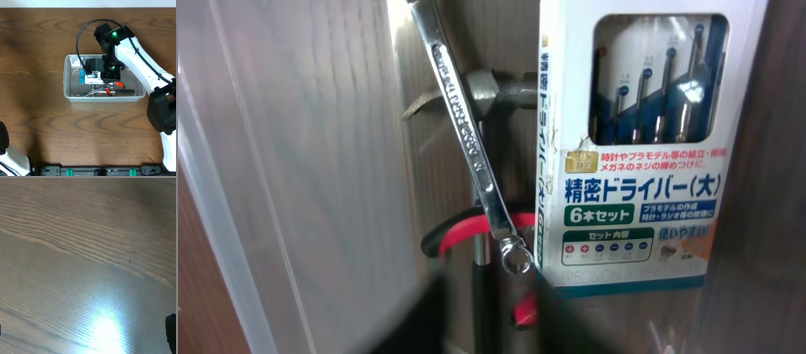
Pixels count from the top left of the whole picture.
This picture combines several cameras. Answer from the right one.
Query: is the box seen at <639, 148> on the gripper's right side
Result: Yes.
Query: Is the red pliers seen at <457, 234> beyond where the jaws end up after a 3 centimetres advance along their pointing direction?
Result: Yes.
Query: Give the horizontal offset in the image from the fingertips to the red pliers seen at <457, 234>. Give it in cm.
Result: Left 1.5 centimetres.
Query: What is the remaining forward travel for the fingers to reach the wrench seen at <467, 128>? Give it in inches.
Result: Approx. 2.5 inches.
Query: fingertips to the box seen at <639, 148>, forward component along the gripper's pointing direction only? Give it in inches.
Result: Approx. 1.7 inches.
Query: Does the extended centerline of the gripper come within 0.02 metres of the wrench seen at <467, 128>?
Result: No.
